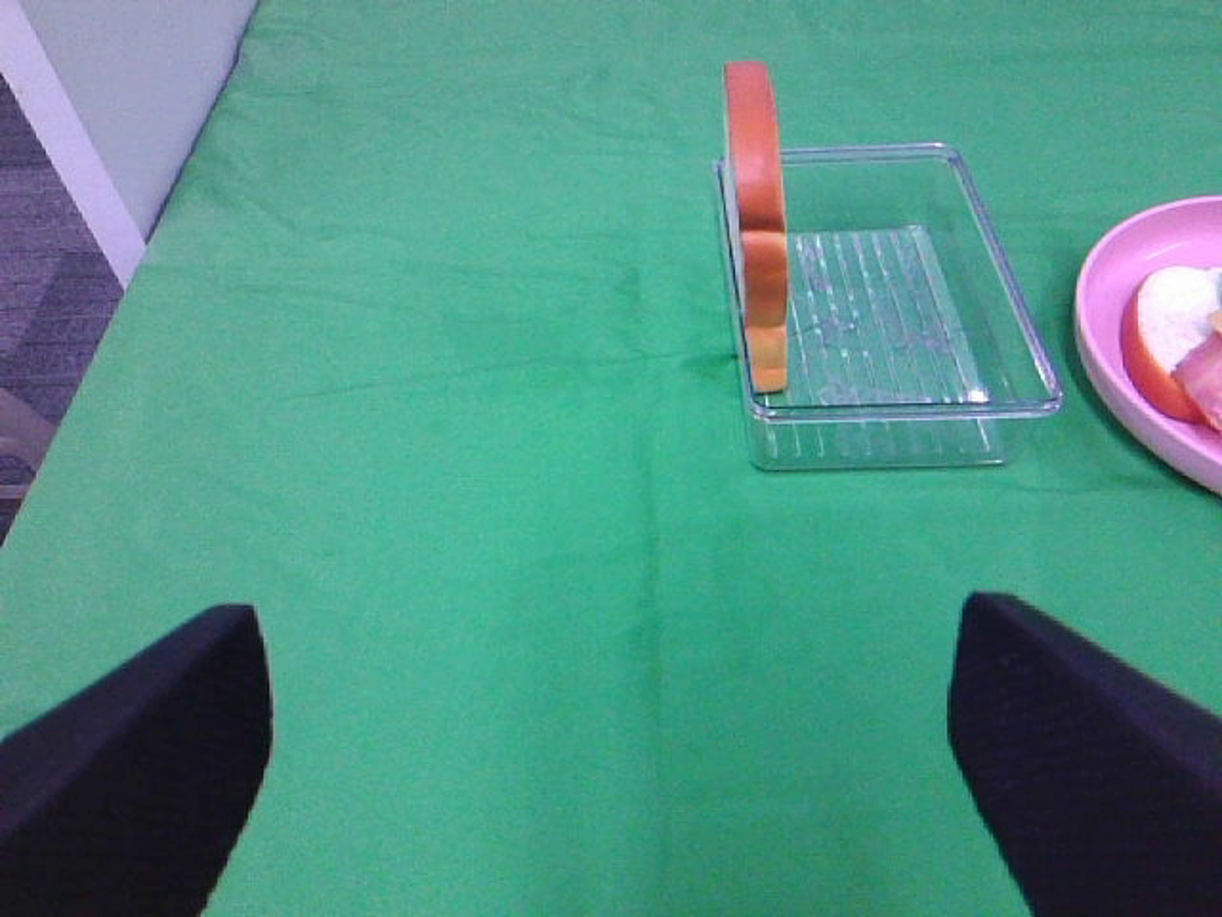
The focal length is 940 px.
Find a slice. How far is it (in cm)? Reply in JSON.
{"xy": [753, 138], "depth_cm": 39.8}
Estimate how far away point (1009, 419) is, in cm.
41.9
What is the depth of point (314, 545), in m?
0.427
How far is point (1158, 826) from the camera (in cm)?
7.9
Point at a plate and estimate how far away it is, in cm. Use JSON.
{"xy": [1180, 230], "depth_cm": 51.1}
